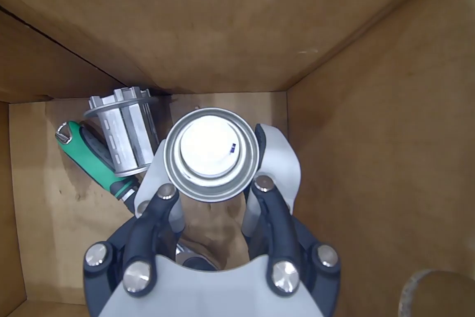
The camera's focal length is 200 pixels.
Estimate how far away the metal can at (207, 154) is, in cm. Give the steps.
True size ≈ 4.4 cm
Endpoints: (164, 149), (258, 160)
Apparent size = √((258 − 164)² + (160 − 149)²) = 95 px
Distance from the camera = focal length × true size / apparent size = 200 × 4.4 / 95 = 9.3 cm
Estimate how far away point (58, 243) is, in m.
0.194
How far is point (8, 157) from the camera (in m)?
0.192
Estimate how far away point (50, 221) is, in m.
0.194
